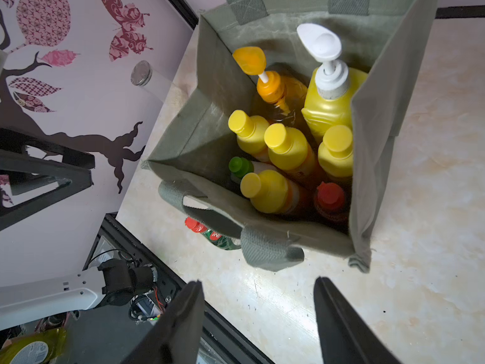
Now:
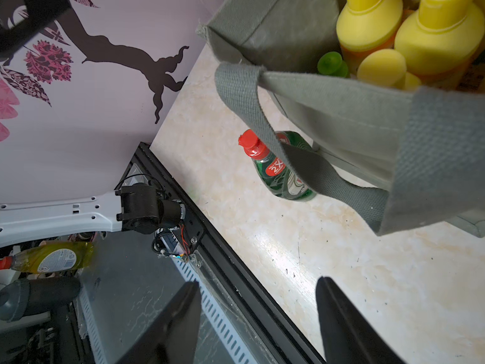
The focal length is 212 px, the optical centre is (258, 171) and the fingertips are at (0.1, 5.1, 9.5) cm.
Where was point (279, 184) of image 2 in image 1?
[224, 242]
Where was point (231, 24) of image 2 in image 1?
[165, 151]
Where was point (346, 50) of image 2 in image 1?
[245, 152]
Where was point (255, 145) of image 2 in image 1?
[197, 225]
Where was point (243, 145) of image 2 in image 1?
[189, 226]
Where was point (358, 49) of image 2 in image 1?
[250, 153]
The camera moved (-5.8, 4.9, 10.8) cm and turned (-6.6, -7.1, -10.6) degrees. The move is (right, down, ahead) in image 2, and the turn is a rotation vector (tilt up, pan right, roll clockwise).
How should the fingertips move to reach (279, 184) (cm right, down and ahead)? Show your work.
Same point in image 1: (224, 242)
Lens distortion: small
Corrected for the turn = (224, 242) rotated by (6.6, 7.1, 10.6) degrees = (241, 210)
Shift in x = 241 − 279 = -38 px
Pixels from centre = 241 − 258 = -17 px
Depth = (focal length × move right − pixels from centre × move ahead) ÷ shift = (212 × (-5.8) − (-17) × 10.8) ÷ (-38) = (-1229.6 − (-183.6)) ÷ (-38) = -1046 ÷ (-38) = 27.5 cm
Right of the camera = (x − centre x) × depth ÷ focal length = (279 − 258) × 27.5 ÷ 212 = 2.7 cm
Down from the camera = (y − centre y) × depth ÷ focal length = (184 − 171) × 27.5 ÷ 212 = 1.7 cm
From the fingertips = (right, down, depth) − fingertips = (2.7, 1.7, 27.5) − (0.1, 5.1, 9.5) = (2.6, -3.4, 18.0) cm
Is that point where the fingertips would close? no
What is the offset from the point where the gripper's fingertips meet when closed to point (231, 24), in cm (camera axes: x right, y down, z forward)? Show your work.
Same point in image 1: (165, 151)
Lens distortion: small, but non-square pixels can throw off triangulation
Depth ≈ 16.2 cm
Right of the camera ≈ -2.1 cm
Down from the camera ≈ -10.5 cm
From the fingertips = (right, down, depth) − fingertips = (-2.1, -10.5, 16.2) − (0.1, 5.1, 9.5) = (-2.2, -15.6, 6.7) cm
Is that point where the fingertips would close? no
